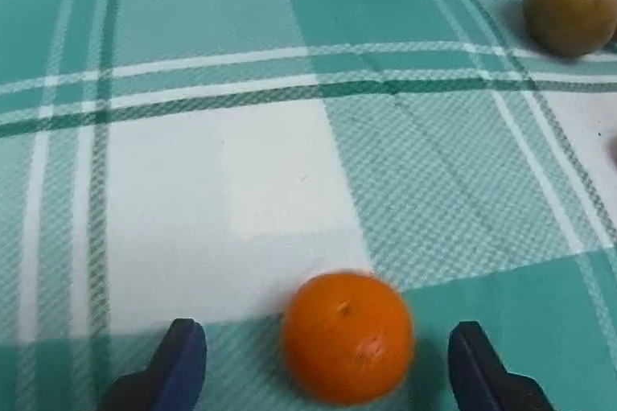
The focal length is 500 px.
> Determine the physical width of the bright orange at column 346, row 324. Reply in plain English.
I'd put it at 0.031 meters.
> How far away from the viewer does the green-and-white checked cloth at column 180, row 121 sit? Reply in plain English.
0.163 meters.
